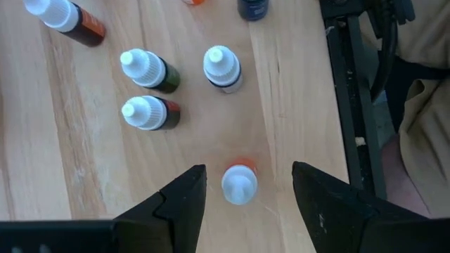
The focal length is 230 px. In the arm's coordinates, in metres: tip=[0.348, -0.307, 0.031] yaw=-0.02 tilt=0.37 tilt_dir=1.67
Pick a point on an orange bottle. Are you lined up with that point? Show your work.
Orange bottle: pixel (239, 185)
Going straight down, the gripper lands at: (248, 168)
Error right in the picture ≈ -0.004 m
Error up in the picture ≈ -0.006 m
Picture right, in the arm's axes = (cos(yaw), sin(yaw)) = (cos(-0.02), sin(-0.02)) = (1.000, -0.020)
Picture up, in the arm's axes = (-sin(yaw), cos(yaw)) = (0.020, 1.000)
Move = error right * picture right + error up * picture up = -0.004 * (1.000, -0.020) + (-0.006) * (0.020, 1.000) = (-0.004, -0.006) m
Target = tip + move = (0.348, -0.307) + (-0.004, -0.006) = (0.344, -0.313) m
Length of the move = sqrt((-0.004)^2 + (-0.006)^2) = 0.007 m
Lined up (within 0.02 m)? 0.007 < 0.02, so yes
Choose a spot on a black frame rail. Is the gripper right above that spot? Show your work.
Black frame rail: pixel (351, 105)
Going straight down, the gripper lands at: (248, 168)
Error right in the picture ≈ 0.065 m
Error up in the picture ≈ 0.033 m
Picture right, in the arm's axes = (cos(yaw), sin(yaw)) = (cos(-0.02), sin(-0.02)) = (1.000, -0.020)
Picture up, in the arm's axes = (-sin(yaw), cos(yaw)) = (0.020, 1.000)
Move = error right * picture right + error up * picture up = 0.065 * (1.000, -0.020) + 0.033 * (0.020, 1.000) = (0.066, 0.032) m
Target = tip + move = (0.348, -0.307) + (0.066, 0.032) = (0.414, -0.275) m
Length of the move = sqrt(0.066^2 + 0.032^2) = 0.073 m
Lined up (within 0.02 m)? 0.073 >= 0.02, so no
